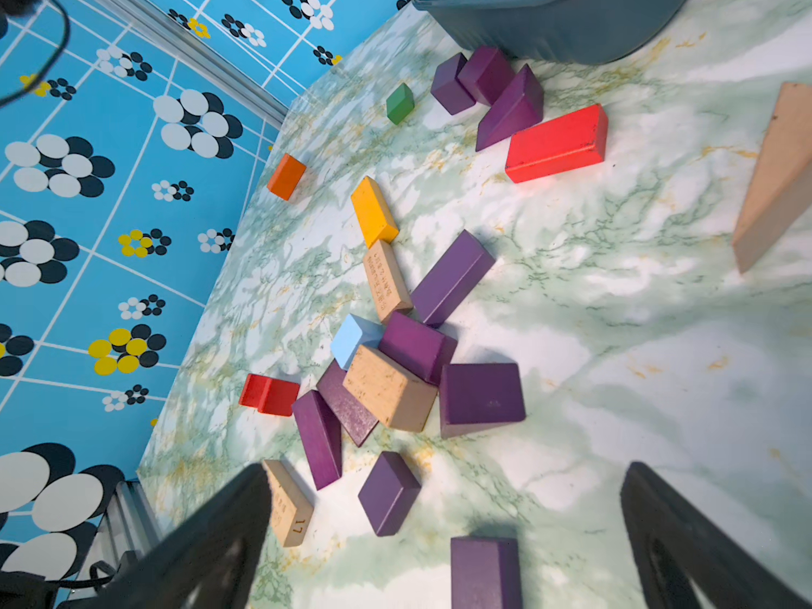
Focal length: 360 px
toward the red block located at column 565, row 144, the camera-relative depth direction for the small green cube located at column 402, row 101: closer
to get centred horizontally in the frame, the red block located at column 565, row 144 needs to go left.
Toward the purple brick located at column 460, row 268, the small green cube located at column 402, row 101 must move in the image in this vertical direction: down.
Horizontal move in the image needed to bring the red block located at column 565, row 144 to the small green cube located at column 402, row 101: left.
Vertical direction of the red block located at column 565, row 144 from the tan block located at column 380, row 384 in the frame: up
